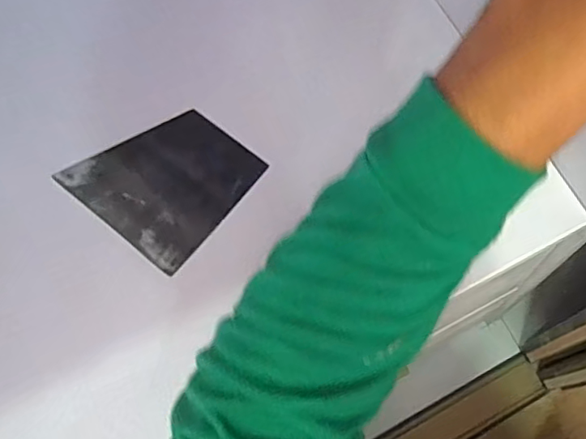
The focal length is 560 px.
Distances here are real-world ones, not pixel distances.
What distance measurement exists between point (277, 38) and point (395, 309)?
30.1 centimetres

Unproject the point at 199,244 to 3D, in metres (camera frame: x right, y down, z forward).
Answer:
(-0.059, 0.015, 0.390)

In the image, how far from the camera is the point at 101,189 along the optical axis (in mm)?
415

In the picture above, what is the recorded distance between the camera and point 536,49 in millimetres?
160

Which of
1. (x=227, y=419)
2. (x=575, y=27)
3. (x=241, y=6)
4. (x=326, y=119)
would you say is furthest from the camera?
(x=241, y=6)

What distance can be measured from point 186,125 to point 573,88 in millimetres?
313

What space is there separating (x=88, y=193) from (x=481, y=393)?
1.818 ft

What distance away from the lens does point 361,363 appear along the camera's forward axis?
225 mm

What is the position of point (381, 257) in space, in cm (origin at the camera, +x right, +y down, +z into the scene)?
(3.3, 1.4, 20.1)

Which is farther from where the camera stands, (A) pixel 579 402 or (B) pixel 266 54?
(A) pixel 579 402

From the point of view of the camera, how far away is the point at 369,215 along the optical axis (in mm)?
202

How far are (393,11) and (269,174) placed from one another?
6.84 inches

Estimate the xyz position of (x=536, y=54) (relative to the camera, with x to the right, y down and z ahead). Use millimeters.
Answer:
(76, -52, 160)

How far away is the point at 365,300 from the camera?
21.0cm

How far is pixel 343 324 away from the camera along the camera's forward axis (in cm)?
21.8

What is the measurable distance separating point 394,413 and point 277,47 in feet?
1.648

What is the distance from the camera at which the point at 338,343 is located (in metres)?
0.221

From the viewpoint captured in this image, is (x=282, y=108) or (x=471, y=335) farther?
(x=471, y=335)

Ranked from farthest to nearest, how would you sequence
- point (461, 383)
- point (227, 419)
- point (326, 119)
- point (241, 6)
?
point (461, 383) → point (241, 6) → point (326, 119) → point (227, 419)

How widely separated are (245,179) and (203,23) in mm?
147

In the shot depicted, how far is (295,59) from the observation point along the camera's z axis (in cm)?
43.8

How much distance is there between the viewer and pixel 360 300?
8.31 inches
